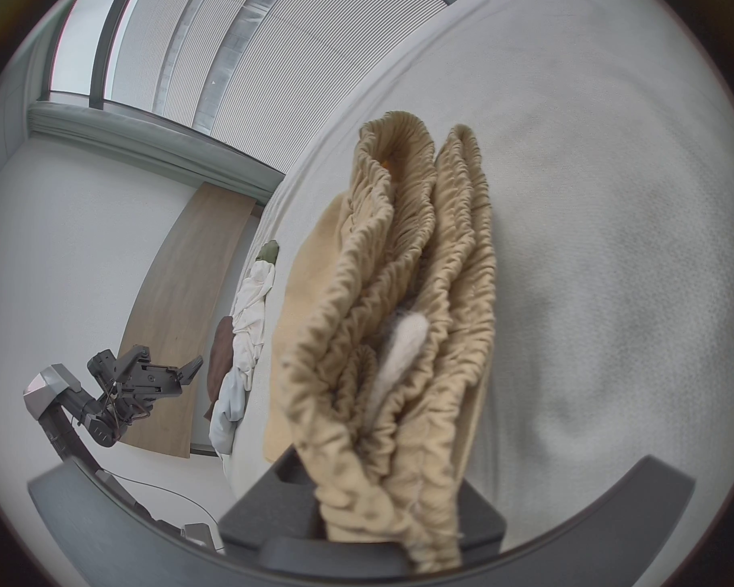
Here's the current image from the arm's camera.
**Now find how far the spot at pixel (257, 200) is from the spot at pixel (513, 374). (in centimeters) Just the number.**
155.4

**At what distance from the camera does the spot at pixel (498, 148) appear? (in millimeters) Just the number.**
103

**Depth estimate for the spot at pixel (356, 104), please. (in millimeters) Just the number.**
421

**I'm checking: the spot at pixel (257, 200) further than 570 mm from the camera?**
yep

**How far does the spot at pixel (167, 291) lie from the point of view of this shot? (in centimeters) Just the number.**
74.1

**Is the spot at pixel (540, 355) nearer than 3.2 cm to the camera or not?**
nope

